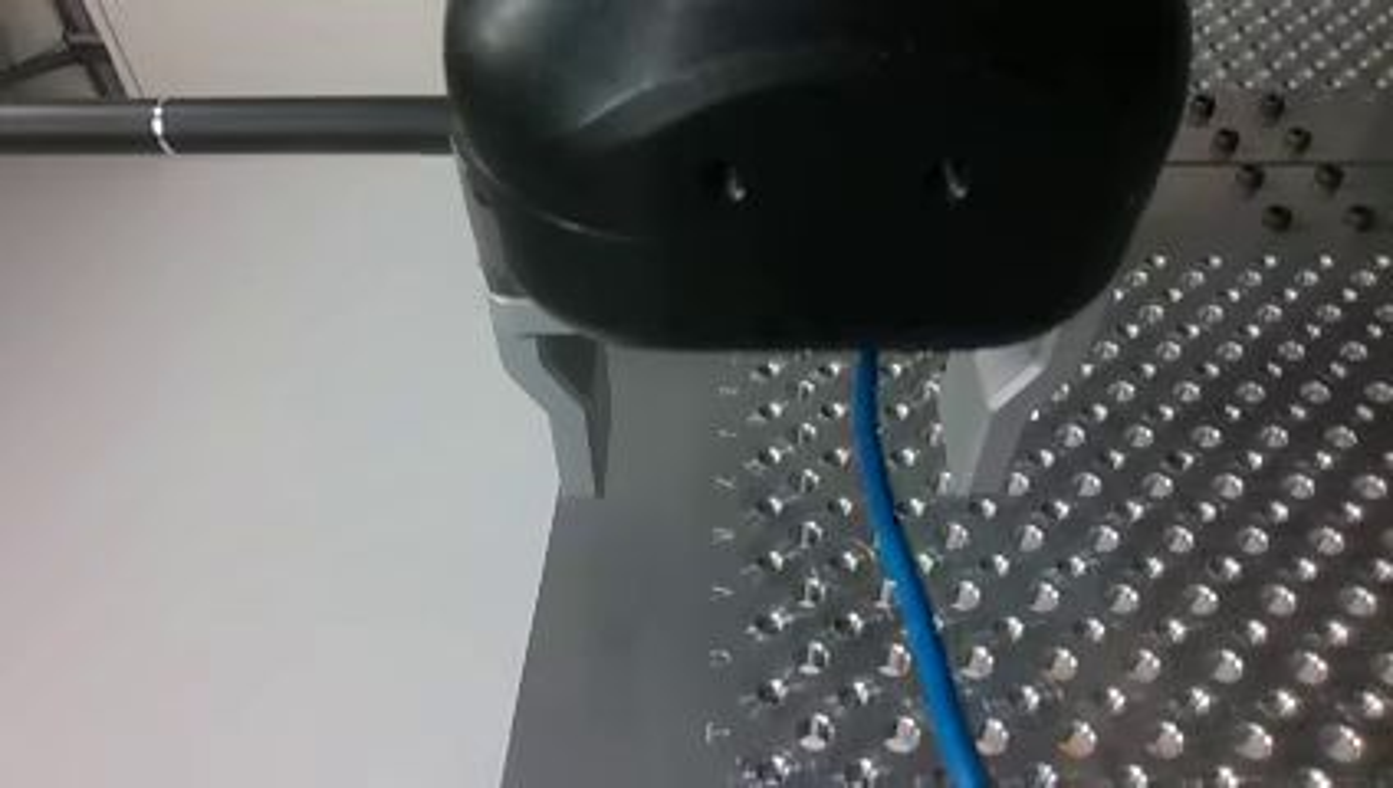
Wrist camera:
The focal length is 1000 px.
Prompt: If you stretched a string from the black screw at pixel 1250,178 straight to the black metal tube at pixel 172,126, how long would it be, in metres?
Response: 0.519 metres

